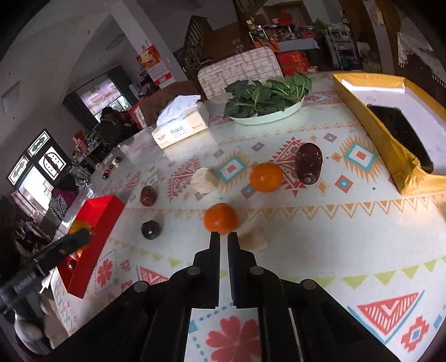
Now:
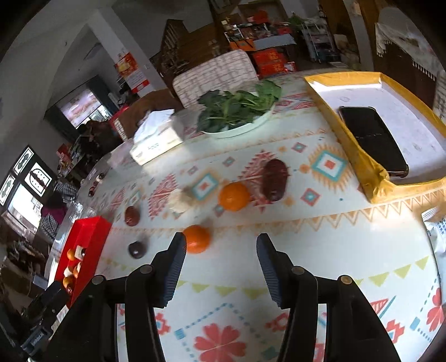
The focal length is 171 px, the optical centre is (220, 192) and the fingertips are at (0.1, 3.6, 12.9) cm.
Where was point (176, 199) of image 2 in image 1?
[200, 178]
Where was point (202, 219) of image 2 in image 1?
[228, 200]
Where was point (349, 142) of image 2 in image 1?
[381, 134]
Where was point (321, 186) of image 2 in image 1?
[354, 175]
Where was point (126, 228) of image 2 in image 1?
[140, 208]
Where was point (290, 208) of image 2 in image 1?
[324, 193]
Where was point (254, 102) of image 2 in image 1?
[285, 92]
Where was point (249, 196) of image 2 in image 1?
[281, 179]
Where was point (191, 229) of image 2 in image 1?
[216, 208]
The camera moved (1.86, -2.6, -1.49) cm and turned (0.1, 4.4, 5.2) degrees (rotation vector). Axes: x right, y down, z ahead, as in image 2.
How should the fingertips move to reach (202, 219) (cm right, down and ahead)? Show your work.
Match in image 1: (228, 200)
Lens distortion: small
With the camera's turn undone = (228, 200) rotated by (-0.1, -4.4, -5.2) degrees = (216, 200)
Shift in y = 200 - 219 = -19 px
Pixels from centre = 200 - 192 = 8 px
Depth = (focal length * move down - pixels from centre * move ahead) / shift = (171 * (-2.6) - 8 * (-1.49)) / (-19) = (-444.6 - (-11.92)) / (-19) = -432.68 / (-19) = 22.8 cm
Right of the camera = (x - centre x) * depth / focal length = (202 - 220) * 22.8 / 171 = -2.4 cm
Down from the camera = (y - centre y) * depth / focal length = (219 - 192) * 22.8 / 171 = 3.6 cm
Offset = (right, down, depth) - fingertips = (-2.4, 3.6, 22.8) - (0.1, 3.6, 12.9) = (-2.5, 0.0, 9.9) cm
Is that point where the fingertips would close? no
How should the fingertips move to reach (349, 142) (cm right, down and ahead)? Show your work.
Match in image 1: (381, 134)
Lens distortion: too large to triangulate
Depth ~ 15.0 cm
Right of the camera ~ 14.9 cm
Down from the camera ~ -5.7 cm
Offset = (right, down, depth) - fingertips = (14.9, -5.7, 15.0) - (0.1, 3.6, 12.9) = (14.8, -9.3, 2.1) cm
Is that point where the fingertips would close? no
